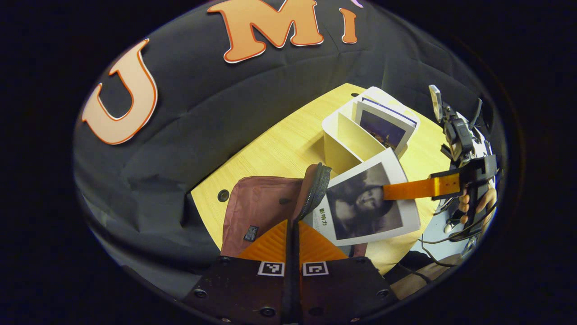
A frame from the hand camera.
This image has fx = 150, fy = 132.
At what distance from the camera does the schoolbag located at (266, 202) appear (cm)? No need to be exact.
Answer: It's 34 centimeters away.
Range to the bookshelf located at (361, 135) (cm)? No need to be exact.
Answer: 33 centimeters, roughly.
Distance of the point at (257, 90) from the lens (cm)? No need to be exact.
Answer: Roughly 37 centimeters from the viewpoint.
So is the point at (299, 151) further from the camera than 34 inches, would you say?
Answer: no
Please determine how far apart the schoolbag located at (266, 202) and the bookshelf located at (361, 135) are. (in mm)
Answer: My estimate is 307 millimeters.
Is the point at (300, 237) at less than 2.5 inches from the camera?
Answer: no
